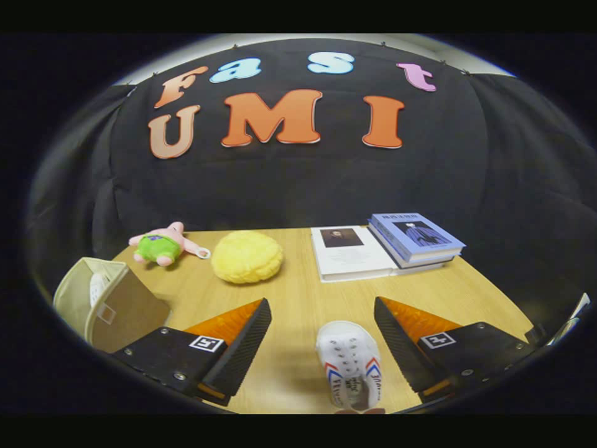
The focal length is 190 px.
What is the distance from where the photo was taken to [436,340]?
0.207 feet

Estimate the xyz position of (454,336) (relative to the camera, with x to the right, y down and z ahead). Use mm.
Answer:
(80, 61, 60)

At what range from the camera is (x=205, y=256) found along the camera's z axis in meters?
0.452

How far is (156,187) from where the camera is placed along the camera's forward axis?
25.22 inches

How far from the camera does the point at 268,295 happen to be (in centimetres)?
34.4

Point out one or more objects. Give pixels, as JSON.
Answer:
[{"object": "round yellow cushion", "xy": [246, 256]}, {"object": "white book", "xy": [348, 252]}, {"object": "storage box", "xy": [104, 302]}, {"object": "table", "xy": [291, 305]}, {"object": "white shoe", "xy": [351, 366]}, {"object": "small pink plush toy", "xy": [163, 244]}]

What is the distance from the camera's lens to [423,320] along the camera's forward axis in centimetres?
8.8

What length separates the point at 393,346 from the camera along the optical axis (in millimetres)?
94

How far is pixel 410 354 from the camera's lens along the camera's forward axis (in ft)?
0.219

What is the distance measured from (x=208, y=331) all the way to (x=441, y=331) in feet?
0.453

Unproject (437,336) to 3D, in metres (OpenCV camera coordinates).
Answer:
(0.071, 0.061, 0.065)

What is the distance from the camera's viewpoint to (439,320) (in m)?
0.082
